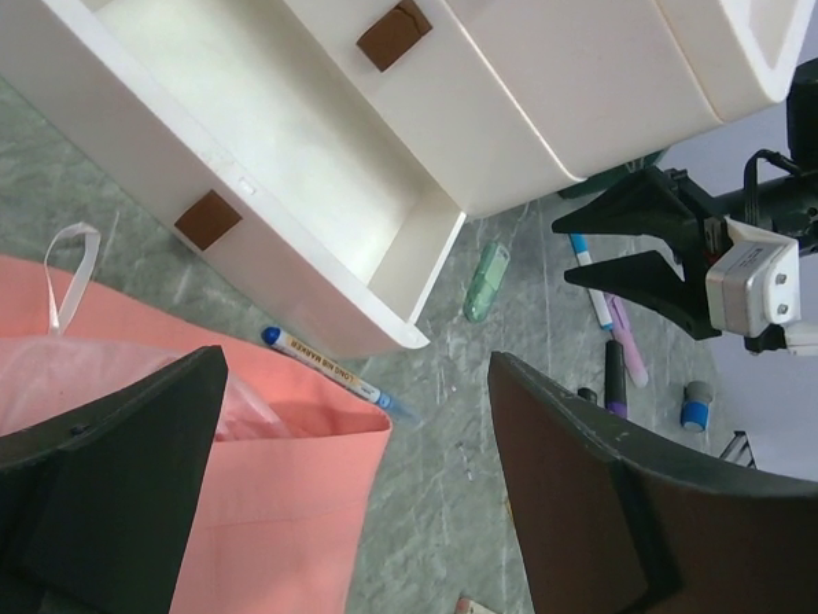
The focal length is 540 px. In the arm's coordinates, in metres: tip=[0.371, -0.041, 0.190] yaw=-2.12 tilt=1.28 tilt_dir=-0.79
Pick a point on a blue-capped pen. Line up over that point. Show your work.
Blue-capped pen: at (331, 372)
Where the gripper would land: (152, 409)
Error right in the image: about 0.104 m
Error up in the image: about 0.031 m
Image right, in the arm's axes = (cos(yaw), sin(yaw)) = (cos(-2.12), sin(-2.12)) = (-0.522, -0.853)
Image up, in the arm's axes = (-sin(yaw), cos(yaw)) = (0.853, -0.522)
Move = error right * image right + error up * image up = 0.104 * (-0.522, -0.853) + 0.031 * (0.853, -0.522) = (-0.028, -0.105) m
New position = tip + move = (0.371, -0.041) + (-0.028, -0.105) = (0.343, -0.146) m
Distance to move = sqrt((-0.028)^2 + (-0.105)^2) = 0.109 m
Lined up before moving (within 0.02 m)? 0.109 >= 0.02, so no
